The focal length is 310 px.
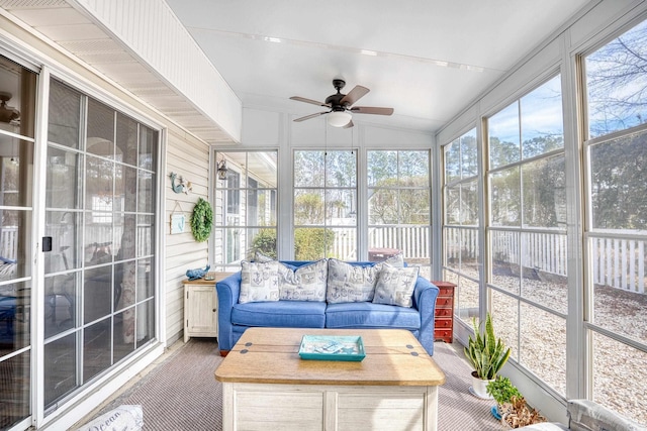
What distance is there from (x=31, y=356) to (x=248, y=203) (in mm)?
3087

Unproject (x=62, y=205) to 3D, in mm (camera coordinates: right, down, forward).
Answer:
(-1849, -72, 2207)

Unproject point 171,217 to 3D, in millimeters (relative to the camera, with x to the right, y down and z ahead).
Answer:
(-1754, 23, 3596)

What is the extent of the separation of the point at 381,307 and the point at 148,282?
2487 millimetres

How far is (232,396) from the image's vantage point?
1.85m

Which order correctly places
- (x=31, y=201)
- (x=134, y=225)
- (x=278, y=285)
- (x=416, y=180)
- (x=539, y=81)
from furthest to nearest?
1. (x=416, y=180)
2. (x=278, y=285)
3. (x=134, y=225)
4. (x=539, y=81)
5. (x=31, y=201)

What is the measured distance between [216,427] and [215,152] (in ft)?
12.1

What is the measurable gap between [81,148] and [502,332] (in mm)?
3982

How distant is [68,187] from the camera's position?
226 centimetres

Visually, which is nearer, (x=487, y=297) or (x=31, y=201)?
(x=31, y=201)

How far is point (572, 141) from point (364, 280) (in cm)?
231

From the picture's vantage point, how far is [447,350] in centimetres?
351

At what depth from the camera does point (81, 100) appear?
7.84ft

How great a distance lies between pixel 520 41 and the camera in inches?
92.8

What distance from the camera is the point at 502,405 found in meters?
2.25

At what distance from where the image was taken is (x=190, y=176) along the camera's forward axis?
410 centimetres

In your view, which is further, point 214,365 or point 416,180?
point 416,180

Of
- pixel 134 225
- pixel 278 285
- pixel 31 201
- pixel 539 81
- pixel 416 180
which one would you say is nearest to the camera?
pixel 31 201

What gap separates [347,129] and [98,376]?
406 cm

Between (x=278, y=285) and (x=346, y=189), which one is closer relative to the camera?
(x=278, y=285)

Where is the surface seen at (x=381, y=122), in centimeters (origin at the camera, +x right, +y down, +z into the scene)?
(86, -138, 463)

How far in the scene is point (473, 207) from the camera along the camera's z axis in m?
3.55

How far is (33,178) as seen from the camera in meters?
1.97
